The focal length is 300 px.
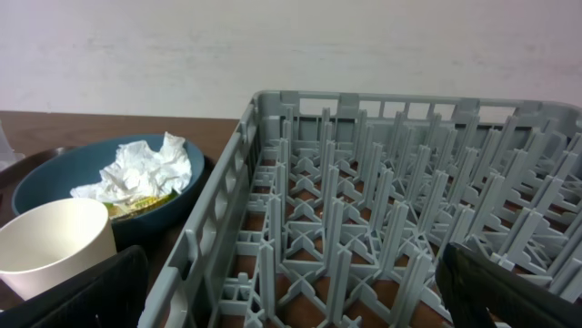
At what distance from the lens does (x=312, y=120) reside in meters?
0.492

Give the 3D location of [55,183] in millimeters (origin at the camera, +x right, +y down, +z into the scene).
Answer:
(-289, 26, 363)

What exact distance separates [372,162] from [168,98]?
0.461 meters

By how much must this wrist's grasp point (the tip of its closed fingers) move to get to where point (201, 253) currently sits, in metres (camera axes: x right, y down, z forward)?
(-0.062, 0.031, 0.118)

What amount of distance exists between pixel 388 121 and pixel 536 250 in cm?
25.4

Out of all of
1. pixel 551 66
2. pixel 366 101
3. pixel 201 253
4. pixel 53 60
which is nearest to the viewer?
pixel 201 253

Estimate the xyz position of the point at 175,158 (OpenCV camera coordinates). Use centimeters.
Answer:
(-15.8, -0.5, 41.2)

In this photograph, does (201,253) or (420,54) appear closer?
(201,253)

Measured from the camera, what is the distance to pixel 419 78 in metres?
0.567

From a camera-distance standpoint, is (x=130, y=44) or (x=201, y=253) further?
(x=130, y=44)

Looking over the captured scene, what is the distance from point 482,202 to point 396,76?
0.329m

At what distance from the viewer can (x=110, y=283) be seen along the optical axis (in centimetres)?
7.6

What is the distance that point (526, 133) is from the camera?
0.482 metres

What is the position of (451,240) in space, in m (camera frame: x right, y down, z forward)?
(0.168, 0.080, 0.302)

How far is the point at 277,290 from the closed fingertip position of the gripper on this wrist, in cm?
18.9

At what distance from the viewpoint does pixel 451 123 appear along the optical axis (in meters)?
0.479

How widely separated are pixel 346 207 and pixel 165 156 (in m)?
0.261

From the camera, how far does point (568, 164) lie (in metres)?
0.396

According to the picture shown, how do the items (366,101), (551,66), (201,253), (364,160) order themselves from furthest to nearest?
(551,66) > (366,101) > (364,160) > (201,253)

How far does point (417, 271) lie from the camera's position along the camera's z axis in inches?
8.17

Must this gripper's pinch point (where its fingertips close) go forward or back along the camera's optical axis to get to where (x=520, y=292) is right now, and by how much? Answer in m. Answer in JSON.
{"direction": "back", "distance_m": 0.030}

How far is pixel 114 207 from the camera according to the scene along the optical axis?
0.353 m

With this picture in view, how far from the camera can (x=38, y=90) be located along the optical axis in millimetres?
622

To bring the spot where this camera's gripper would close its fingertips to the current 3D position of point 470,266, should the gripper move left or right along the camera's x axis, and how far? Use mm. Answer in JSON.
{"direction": "right", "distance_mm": 50}

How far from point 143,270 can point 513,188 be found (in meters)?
0.494

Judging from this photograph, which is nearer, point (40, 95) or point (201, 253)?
point (201, 253)

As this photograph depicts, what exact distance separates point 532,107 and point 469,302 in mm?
526
